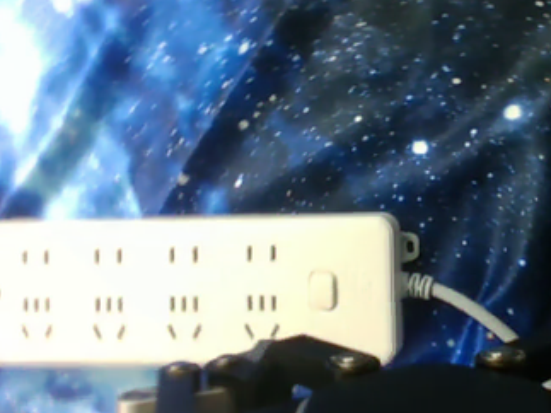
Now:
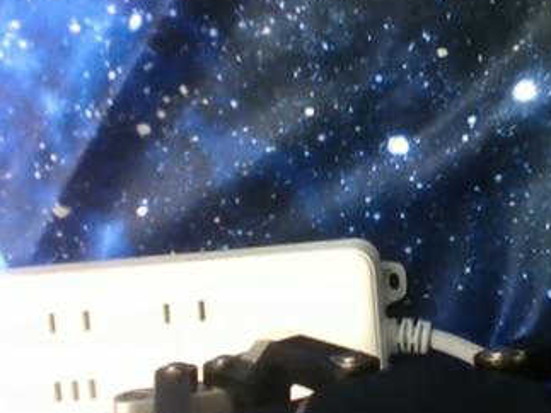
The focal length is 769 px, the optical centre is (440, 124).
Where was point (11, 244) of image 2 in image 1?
[146, 201]
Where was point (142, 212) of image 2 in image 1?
[238, 184]
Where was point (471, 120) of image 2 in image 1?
[473, 131]
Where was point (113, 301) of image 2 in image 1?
[211, 242]
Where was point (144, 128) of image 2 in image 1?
[243, 124]
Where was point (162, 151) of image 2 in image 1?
[255, 141]
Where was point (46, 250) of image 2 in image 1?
[171, 206]
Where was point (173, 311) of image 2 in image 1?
[254, 251]
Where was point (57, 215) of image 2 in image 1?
[179, 183]
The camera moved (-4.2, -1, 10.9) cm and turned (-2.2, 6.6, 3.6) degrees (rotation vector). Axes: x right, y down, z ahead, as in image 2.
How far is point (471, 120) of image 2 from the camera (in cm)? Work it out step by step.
In image 1: (473, 131)
Lens distortion: small
Without the rotation = (473, 131) rotated by (2.2, -6.6, -3.6) degrees = (384, 102)
Disparity in x = 384 − 471 = -87 px
Pixels from centre = 384 − 440 = -56 px
Depth = (focal length × move right − pixels from centre × move ahead) / disparity = (769 × (-4.2) − (-56) × 10.9) / (-87) = (-3229.8 − (-610.4)) / (-87) = -2619.4 / (-87) = 30.1 cm
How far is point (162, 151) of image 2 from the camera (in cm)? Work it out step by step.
In image 1: (255, 141)
Lens distortion: small
Without the rotation = (255, 141) rotated by (2.2, -6.6, -3.6) degrees = (159, 126)
Disparity in y = 126 − 151 = -25 px
Pixels from centre = 126 − 124 = 2 px
Depth = (focal length × move down − pixels from centre × move ahead) / disparity = (769 × (-1) − 2 × 10.9) / (-25) = (-769 − 21.8) / (-25) = -790.8 / (-25) = 31.6 cm
